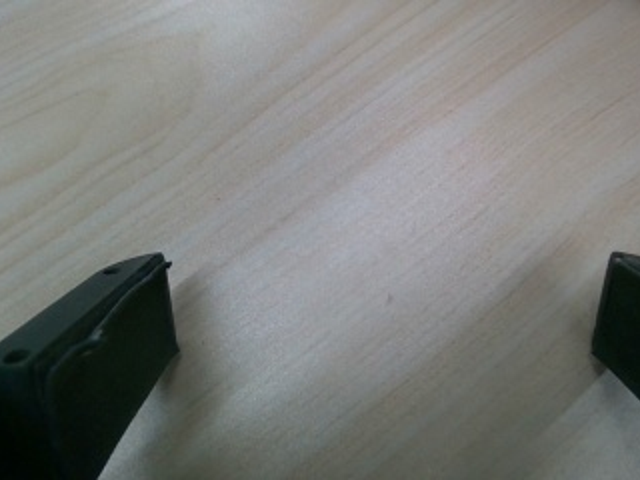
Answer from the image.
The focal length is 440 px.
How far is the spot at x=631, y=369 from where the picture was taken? 7.4 cm.
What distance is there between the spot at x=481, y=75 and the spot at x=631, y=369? 8.1 cm.
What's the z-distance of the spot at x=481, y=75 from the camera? 11.7 cm.
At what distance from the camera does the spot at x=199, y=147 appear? 11.2 cm.
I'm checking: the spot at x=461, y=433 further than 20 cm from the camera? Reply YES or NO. NO.
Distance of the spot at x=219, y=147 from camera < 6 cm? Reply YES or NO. NO.
